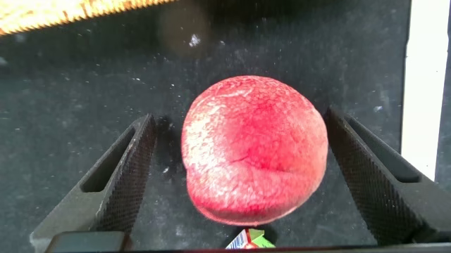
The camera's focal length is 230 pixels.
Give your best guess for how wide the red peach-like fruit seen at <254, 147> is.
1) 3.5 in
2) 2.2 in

2

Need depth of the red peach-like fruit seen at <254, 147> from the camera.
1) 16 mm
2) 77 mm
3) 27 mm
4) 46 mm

2

